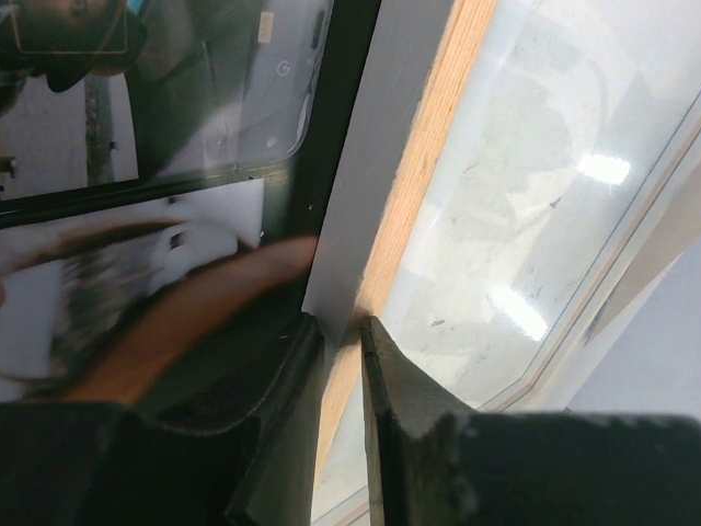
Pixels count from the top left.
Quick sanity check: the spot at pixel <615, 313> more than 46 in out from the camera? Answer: No
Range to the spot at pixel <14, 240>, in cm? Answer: 8.7 cm
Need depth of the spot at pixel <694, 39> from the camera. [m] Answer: 0.255 m
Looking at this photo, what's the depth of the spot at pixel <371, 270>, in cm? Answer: 13.7 cm
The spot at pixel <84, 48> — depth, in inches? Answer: 3.1 in
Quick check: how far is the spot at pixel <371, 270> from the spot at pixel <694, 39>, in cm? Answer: 24.9 cm
